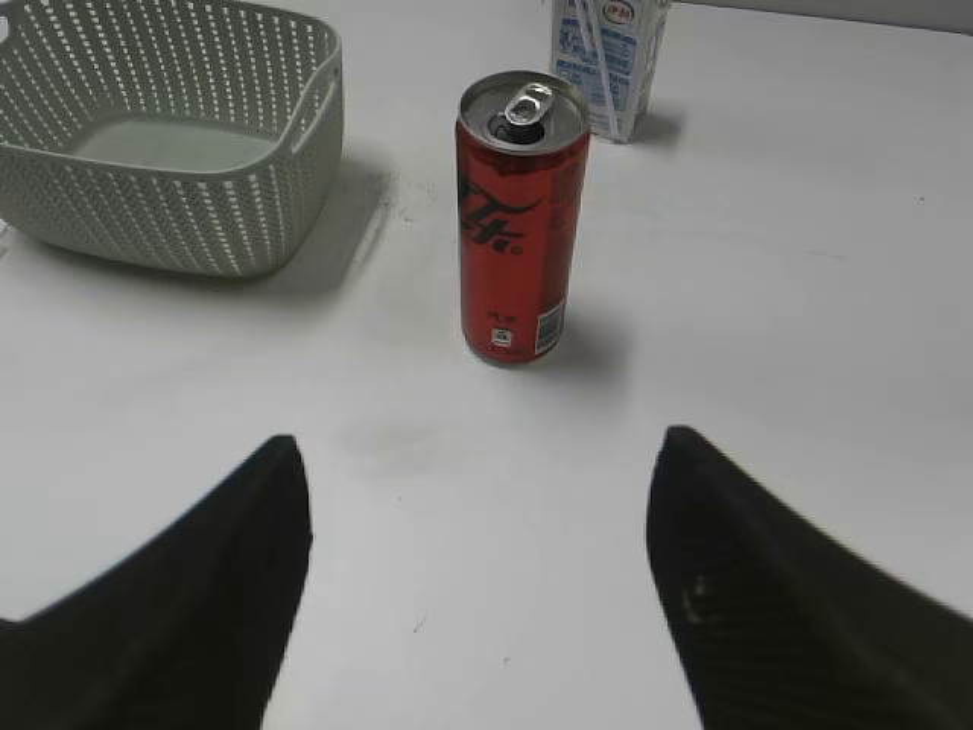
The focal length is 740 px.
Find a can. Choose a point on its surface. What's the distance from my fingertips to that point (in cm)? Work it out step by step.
Where the fingertips would meet: pixel (482, 494), depth ≈ 12.1 cm
Can: pixel (522, 125), depth ≈ 28.8 cm
Forward = object depth - fingertip depth = 28.8 - 12.1 = 16.7 cm
Right of the fingertips ≈ 1.4 cm
Down from the fingertips ≈ -10.7 cm
Straight-line distance = √(forward² + right² + down²) = √(16.7² + 1.4² + (-10.7)²) = 19.9 cm
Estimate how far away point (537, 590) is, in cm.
32.1
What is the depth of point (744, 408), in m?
0.38
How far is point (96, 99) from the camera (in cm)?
48.9
